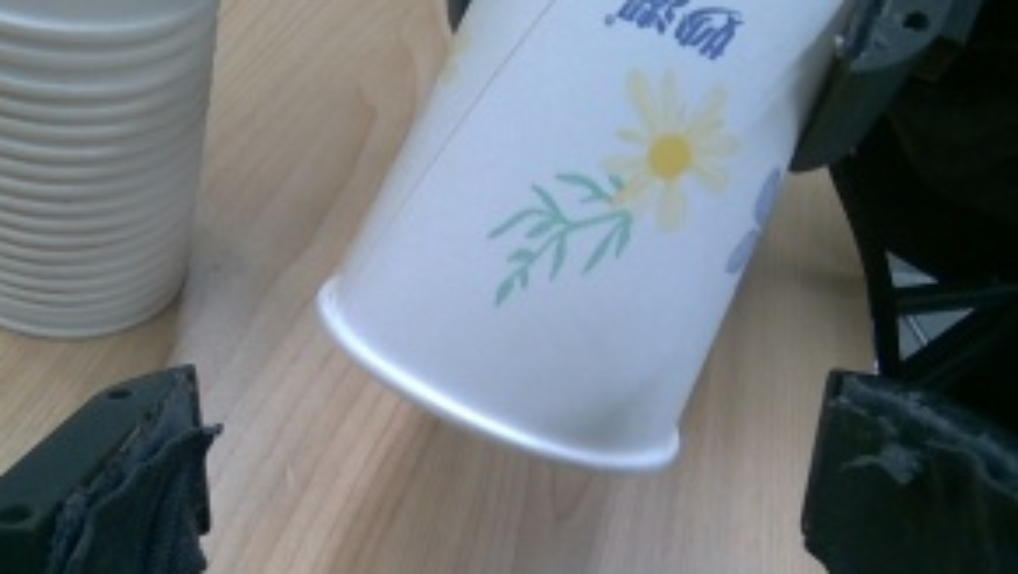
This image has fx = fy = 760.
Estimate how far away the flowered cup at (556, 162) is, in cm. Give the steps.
True size ≈ 5.1 cm
Edge pixels: (429, 113), (754, 240)
Size in the image = √((754 - 429)² + (240 - 113)²) = 349 px
Distance from the camera = focal length × true size / size in the image = 760 × 5.1 / 349 = 11.1 cm
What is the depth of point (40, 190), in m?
0.171
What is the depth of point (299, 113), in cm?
29.9
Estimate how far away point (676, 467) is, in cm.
26.1
